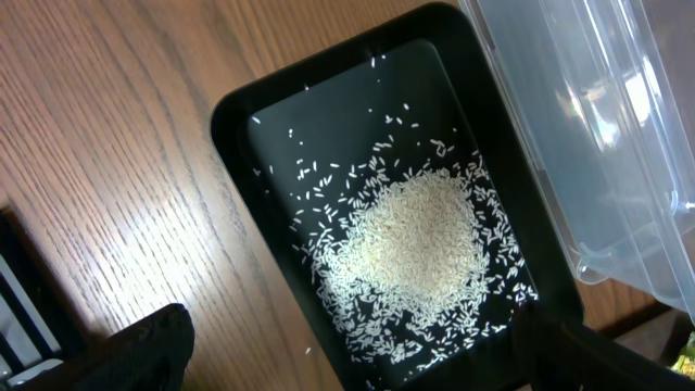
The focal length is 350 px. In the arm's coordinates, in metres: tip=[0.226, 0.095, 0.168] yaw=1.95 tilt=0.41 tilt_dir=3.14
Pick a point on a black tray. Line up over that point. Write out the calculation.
Black tray: at (430, 74)
Spot straight below the gripper: (311, 224)
Gap right in the picture ≈ 0.090 m
Gap up in the picture ≈ 0.114 m
Picture right, in the arm's axes = (cos(yaw), sin(yaw)) = (cos(1.95), sin(1.95)) = (-0.370, 0.929)
Picture up, in the arm's axes = (-sin(yaw), cos(yaw)) = (-0.929, -0.370)
Move = gap right × picture right + gap up × picture up = 0.090 × (-0.370, 0.929) + 0.114 × (-0.929, -0.370) = (-0.139, 0.041) m
New position = tip + move = (0.226, 0.095) + (-0.139, 0.041) = (0.087, 0.136) m
Distance to move = √((-0.139)² + 0.041²) = 0.145 m
Lined up before the move (within 0.02 m)? 0.145 ≥ 0.02, so no
